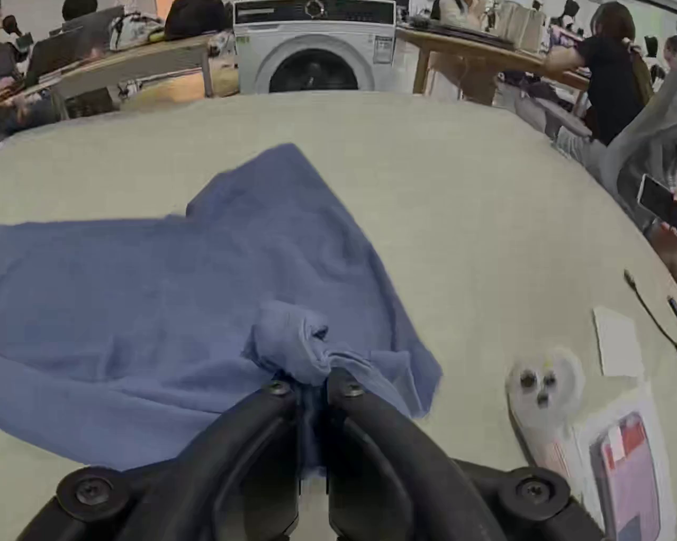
At what distance from the camera does the surface at 371,144 appear? Round it.
It's 50cm away.
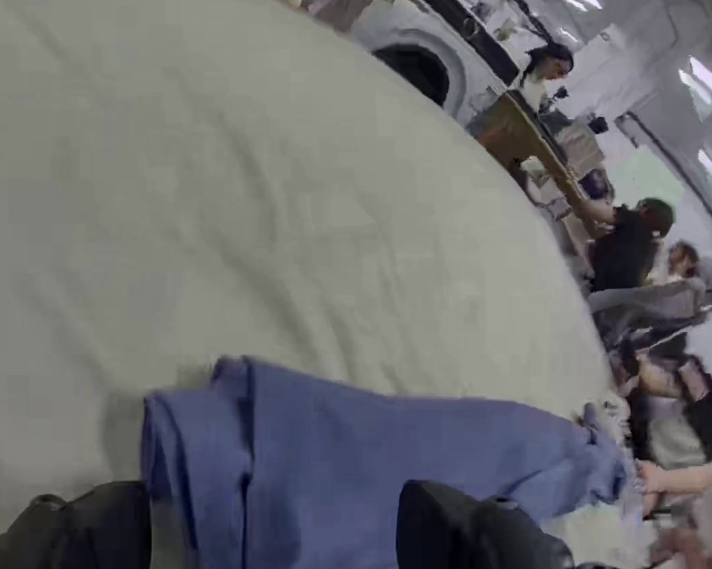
At what distance from the camera does the surface at 566,227 appear? Round it.
It's 144cm away.
